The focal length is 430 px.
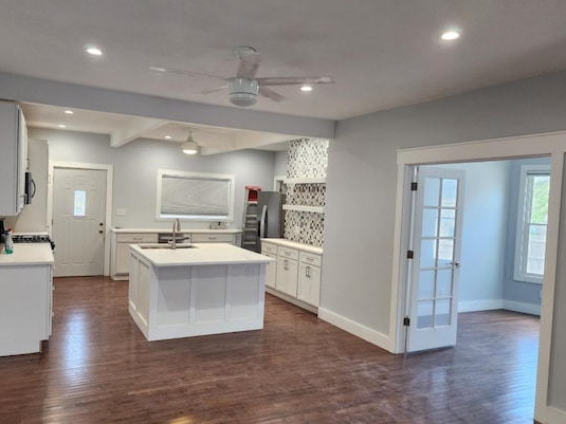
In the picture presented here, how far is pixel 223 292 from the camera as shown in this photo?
4.78 m

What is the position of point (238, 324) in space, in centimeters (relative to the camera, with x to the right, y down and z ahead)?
(-51, 129, 489)

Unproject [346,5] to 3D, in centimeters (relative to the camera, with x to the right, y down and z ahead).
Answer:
(31, -102, 213)

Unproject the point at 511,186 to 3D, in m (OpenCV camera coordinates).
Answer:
(3.54, -0.39, 6.73)

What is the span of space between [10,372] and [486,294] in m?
6.26

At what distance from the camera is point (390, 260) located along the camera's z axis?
450cm

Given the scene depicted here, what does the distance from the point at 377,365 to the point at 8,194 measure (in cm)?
375

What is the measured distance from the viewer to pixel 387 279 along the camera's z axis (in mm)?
4541

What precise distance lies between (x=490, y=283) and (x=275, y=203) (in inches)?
145

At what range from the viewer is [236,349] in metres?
4.32

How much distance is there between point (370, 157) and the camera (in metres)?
4.86

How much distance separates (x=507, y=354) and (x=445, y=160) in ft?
7.57

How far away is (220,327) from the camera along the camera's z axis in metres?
4.77

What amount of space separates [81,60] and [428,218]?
11.6ft

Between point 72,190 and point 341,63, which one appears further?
point 72,190

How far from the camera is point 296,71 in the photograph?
326 centimetres

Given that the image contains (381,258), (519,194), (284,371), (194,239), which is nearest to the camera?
(284,371)

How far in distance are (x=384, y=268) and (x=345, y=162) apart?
1430mm

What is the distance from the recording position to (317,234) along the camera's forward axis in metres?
6.60

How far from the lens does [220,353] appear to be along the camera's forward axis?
4175 mm

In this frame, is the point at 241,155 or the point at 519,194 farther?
the point at 241,155

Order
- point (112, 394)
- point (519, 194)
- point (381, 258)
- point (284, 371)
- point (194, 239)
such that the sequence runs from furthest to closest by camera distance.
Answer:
point (194, 239) → point (519, 194) → point (381, 258) → point (284, 371) → point (112, 394)
